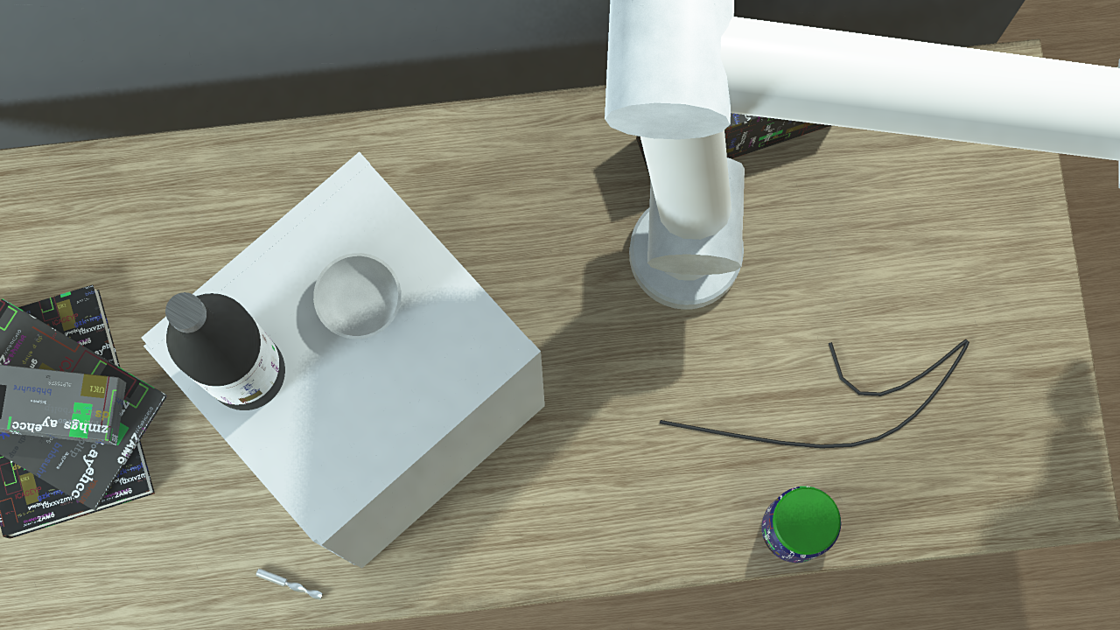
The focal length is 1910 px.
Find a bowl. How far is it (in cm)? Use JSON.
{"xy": [357, 296], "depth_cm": 184.0}
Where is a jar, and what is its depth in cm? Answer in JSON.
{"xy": [801, 524], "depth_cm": 205.8}
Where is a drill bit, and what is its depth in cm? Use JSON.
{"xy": [284, 583], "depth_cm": 214.5}
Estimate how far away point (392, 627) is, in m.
2.787
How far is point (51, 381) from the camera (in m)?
2.116
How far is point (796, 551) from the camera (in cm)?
205.4
